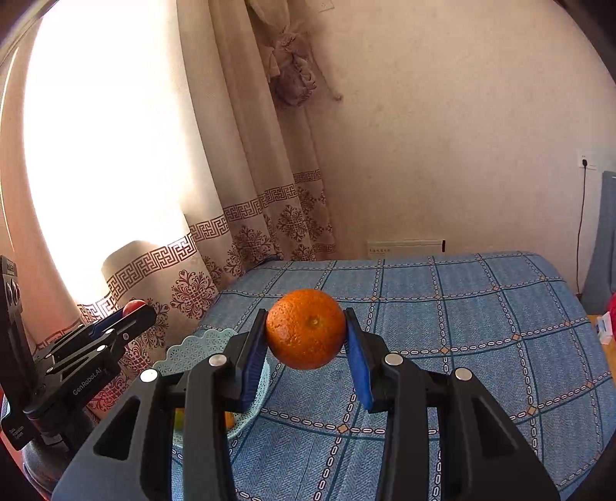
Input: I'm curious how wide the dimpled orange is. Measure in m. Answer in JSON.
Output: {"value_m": 0.035}
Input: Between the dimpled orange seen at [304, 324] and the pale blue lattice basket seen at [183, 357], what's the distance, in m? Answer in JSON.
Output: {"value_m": 0.356}
